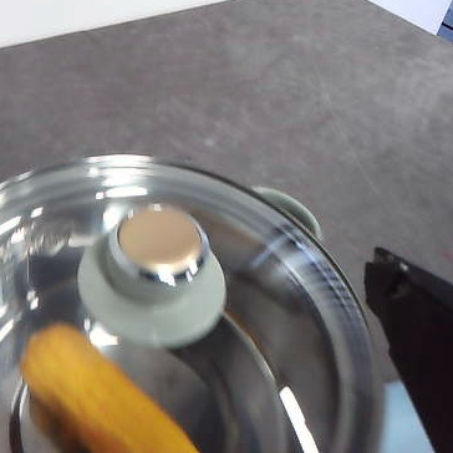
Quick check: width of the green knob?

~6.1 cm

